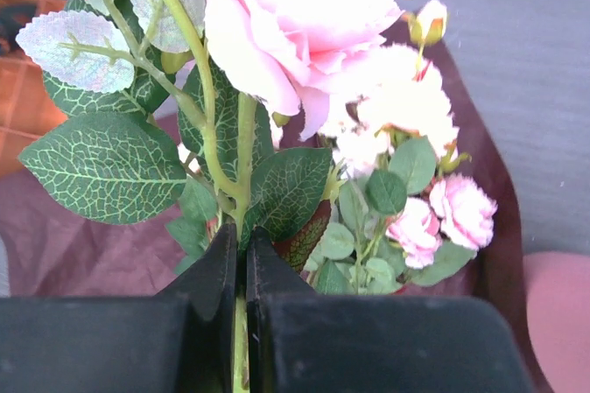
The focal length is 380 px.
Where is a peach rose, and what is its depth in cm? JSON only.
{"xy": [462, 205], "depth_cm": 32.4}
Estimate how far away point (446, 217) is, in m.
0.33
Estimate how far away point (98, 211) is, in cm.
12.8
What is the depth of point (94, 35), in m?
0.11
